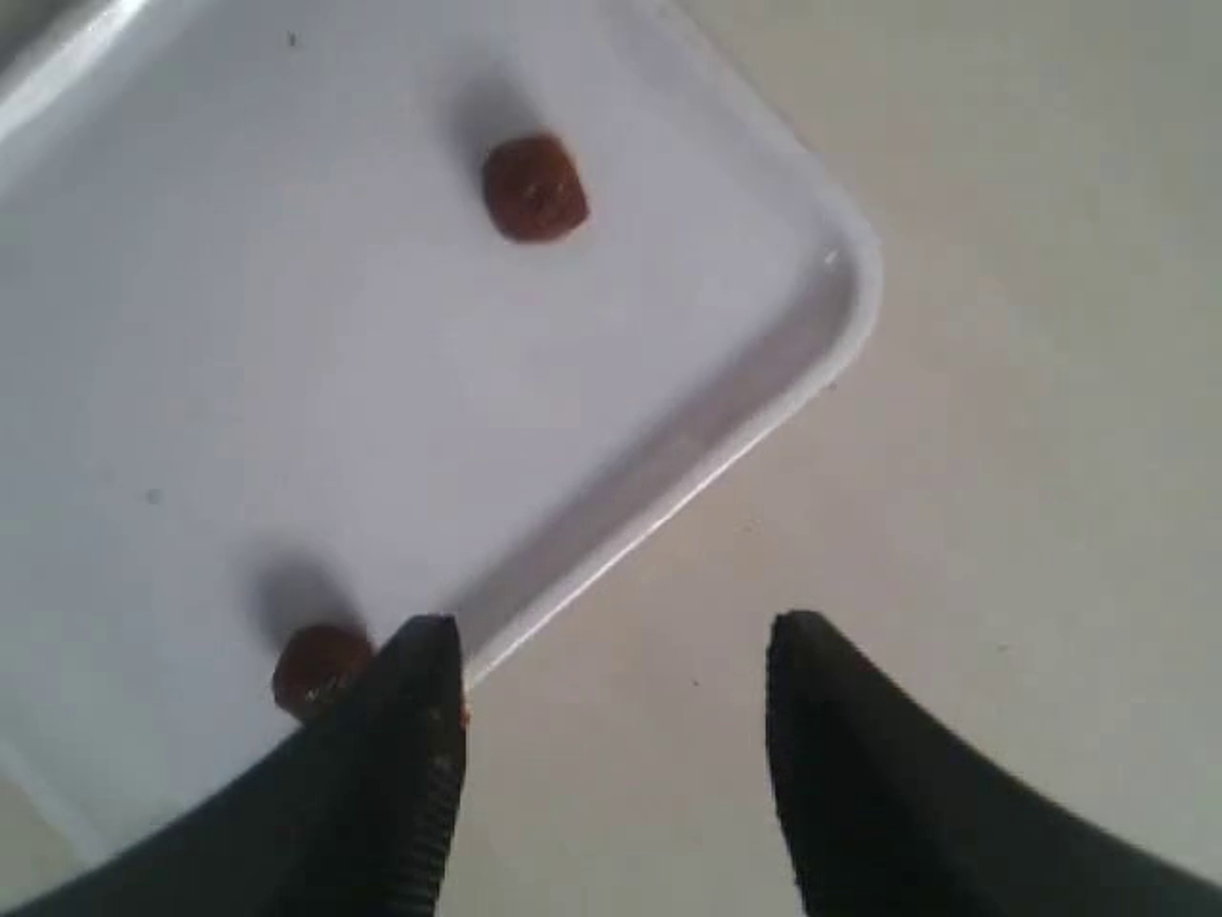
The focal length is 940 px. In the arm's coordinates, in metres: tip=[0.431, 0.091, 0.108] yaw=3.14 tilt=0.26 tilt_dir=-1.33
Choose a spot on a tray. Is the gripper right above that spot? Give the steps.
Tray: pixel (298, 400)
Going straight down, the gripper lands at: (635, 507)
Error right in the picture ≈ -0.087 m
Error up in the picture ≈ 0.025 m
Picture right, in the arm's axes = (cos(yaw), sin(yaw)) = (cos(3.14), sin(3.14)) = (-1.000, 0.002)
Picture up, in the arm's axes = (-sin(yaw), cos(yaw)) = (-0.002, -1.000)
Move = error right × picture right + error up × picture up = -0.087 × (-1.000, 0.002) + 0.025 × (-0.002, -1.000) = (0.087, -0.025) m
Target = tip + move = (0.431, 0.091) + (0.087, -0.025) = (0.518, 0.066) m
Distance to move = √(0.087² + (-0.025)²) = 0.091 m
Lined up (within 0.02 m)? 0.091 ≥ 0.02, so no
